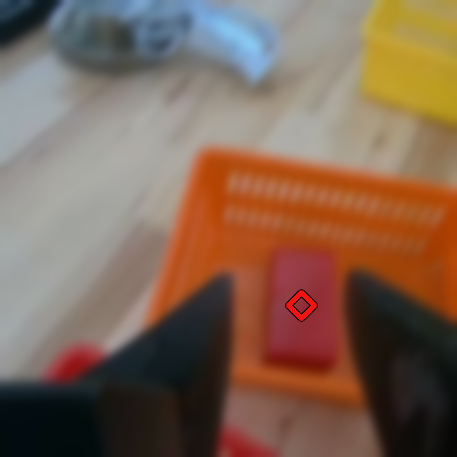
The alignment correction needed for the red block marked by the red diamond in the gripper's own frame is 0.01 m to the right and 0.07 m down.
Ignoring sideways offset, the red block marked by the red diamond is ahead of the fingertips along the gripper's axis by 0.10 m.
